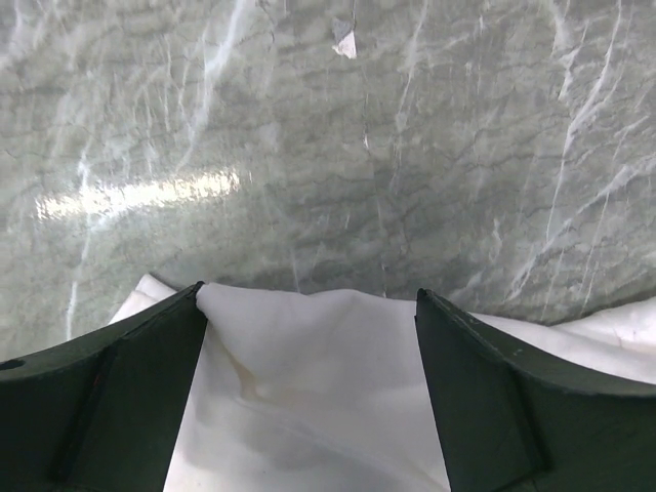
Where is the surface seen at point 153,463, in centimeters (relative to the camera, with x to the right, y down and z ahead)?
(-4.6, 5.8, 10.6)

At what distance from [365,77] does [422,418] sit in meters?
0.142

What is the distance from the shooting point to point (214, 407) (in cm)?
15.6

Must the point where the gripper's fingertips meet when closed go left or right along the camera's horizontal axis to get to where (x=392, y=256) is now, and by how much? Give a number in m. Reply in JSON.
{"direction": "right", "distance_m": 0.033}

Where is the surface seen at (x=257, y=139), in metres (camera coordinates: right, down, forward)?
(-0.027, -0.042, 0.157)

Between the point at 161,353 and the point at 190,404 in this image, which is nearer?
the point at 161,353

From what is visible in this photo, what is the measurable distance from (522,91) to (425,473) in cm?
16.7

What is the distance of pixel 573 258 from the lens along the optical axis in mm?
180

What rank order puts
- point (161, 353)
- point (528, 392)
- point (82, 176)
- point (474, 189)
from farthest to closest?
point (474, 189) > point (82, 176) > point (161, 353) > point (528, 392)

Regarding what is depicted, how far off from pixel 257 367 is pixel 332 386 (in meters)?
0.031

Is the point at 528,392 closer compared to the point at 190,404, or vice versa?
the point at 528,392

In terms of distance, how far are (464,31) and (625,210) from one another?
0.109 m

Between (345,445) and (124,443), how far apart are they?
97 millimetres

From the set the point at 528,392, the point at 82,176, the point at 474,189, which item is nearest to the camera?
the point at 528,392

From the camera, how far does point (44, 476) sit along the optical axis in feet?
0.228

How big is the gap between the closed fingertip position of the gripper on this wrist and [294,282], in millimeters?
17

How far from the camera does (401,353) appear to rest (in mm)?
166

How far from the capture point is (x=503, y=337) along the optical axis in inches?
3.78

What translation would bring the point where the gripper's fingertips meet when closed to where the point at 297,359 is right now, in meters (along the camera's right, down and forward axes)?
(-0.006, 0.026, 0.010)

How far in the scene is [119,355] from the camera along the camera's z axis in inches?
3.48

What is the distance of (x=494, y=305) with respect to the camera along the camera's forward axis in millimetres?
177

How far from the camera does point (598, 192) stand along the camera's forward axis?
0.178m

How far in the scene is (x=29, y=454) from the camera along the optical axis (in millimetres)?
64

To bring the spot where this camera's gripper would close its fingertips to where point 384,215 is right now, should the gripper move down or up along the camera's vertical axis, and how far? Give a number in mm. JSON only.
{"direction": "up", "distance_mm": 31}

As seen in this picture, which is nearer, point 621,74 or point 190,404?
point 190,404

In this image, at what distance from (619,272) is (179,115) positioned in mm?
204

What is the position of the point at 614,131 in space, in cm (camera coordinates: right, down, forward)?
(12.8, -5.2, 17.7)
